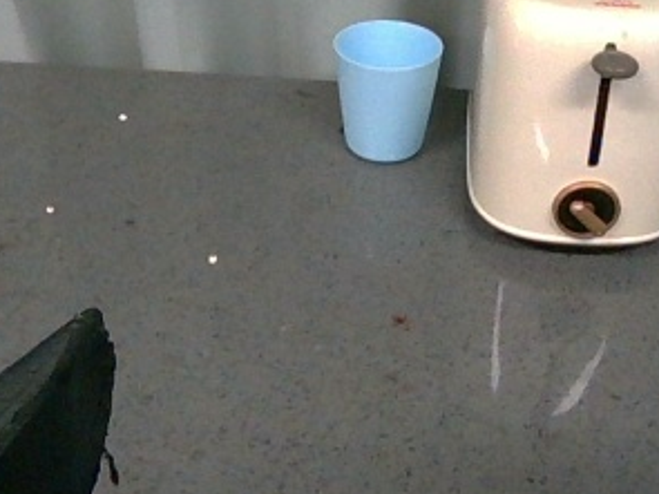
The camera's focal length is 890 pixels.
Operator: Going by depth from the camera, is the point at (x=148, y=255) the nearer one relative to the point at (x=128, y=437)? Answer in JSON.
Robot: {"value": false}
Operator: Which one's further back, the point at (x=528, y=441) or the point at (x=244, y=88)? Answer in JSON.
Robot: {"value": "point at (x=244, y=88)"}
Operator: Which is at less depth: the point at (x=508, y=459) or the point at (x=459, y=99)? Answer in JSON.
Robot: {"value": "point at (x=508, y=459)"}
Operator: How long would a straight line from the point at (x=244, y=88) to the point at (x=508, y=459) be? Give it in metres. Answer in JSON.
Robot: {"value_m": 0.422}
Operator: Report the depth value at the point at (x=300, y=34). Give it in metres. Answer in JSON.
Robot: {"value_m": 0.744}
